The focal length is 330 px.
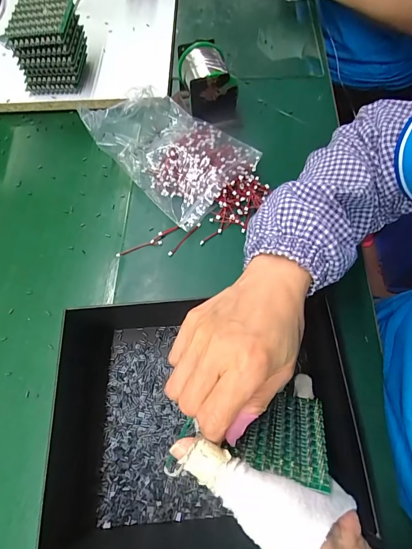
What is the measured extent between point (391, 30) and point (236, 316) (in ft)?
2.238

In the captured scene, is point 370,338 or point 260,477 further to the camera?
point 370,338

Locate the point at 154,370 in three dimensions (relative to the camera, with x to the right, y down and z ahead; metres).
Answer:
(-0.053, 0.098, 0.346)

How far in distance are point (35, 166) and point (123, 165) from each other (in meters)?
0.138

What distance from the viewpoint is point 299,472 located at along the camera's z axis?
21.1 centimetres

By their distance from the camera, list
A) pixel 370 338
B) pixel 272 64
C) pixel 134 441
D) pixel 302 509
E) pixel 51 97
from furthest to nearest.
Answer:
1. pixel 272 64
2. pixel 51 97
3. pixel 370 338
4. pixel 134 441
5. pixel 302 509

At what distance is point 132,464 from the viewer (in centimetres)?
31.3

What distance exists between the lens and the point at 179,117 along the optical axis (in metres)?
0.474

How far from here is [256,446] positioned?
8.93 inches

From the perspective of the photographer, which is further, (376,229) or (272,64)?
(272,64)

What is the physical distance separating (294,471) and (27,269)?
1.206 feet

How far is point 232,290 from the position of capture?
9.74 inches

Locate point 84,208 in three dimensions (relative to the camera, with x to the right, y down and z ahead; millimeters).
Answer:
(-163, -89, 448)

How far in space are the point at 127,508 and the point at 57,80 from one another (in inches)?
21.90

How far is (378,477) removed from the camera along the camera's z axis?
11.80 inches

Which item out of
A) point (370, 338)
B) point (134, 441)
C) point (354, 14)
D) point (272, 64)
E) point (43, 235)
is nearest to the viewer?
point (134, 441)

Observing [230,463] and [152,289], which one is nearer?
[230,463]

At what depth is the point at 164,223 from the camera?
41.7 cm

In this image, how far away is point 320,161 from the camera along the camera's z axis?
0.310 metres

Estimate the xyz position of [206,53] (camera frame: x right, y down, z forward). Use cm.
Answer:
(0.1, -29.9, 44.0)

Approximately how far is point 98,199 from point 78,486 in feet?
1.088

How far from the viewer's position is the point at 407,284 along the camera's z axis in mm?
1067

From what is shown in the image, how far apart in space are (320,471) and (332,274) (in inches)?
5.51
